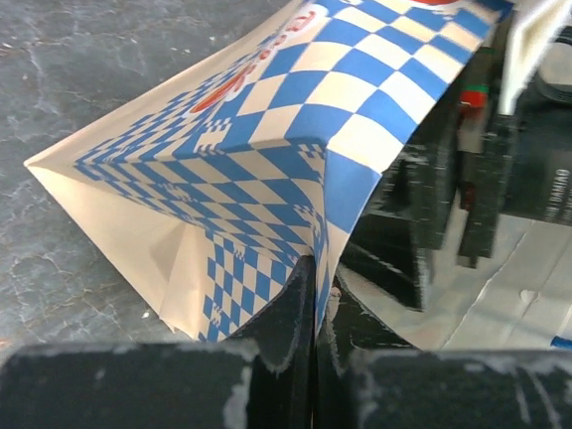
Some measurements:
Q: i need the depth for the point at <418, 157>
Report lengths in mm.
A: It's about 127 mm away.
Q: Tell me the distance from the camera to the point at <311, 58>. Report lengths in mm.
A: 120 mm.
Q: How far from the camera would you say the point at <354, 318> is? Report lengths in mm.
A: It's about 89 mm away.
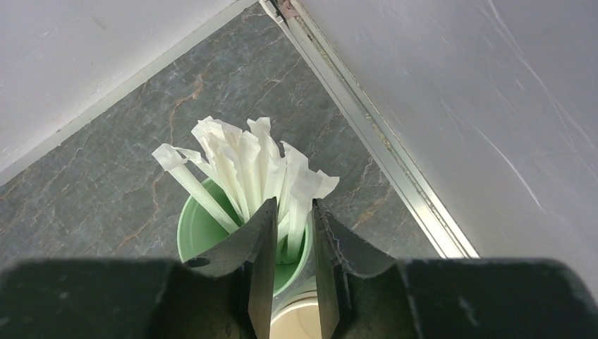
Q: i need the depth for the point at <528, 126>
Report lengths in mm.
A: It's about 161 mm away.
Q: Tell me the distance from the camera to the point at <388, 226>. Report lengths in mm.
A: 362 mm.
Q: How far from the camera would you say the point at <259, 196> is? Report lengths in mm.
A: It's about 190 mm away.
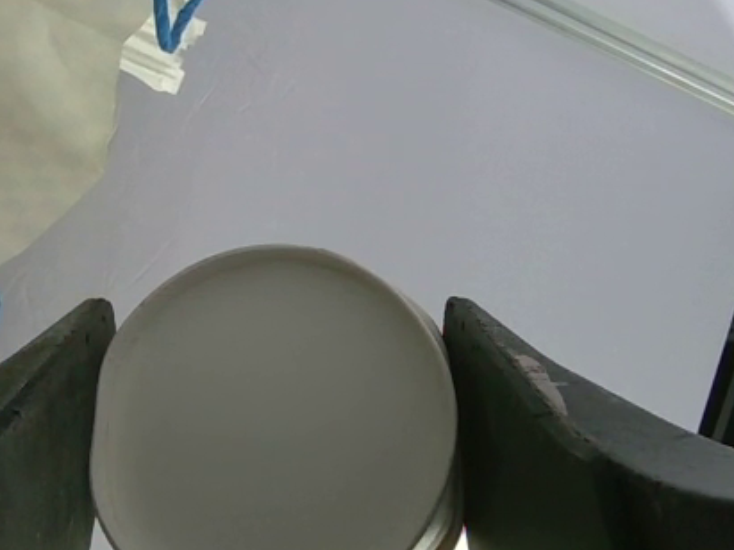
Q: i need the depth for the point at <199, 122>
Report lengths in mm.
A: It's about 863 mm away.
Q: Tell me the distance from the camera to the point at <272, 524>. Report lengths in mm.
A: 120 mm.
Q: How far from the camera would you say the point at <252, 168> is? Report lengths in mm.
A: It's about 874 mm away.
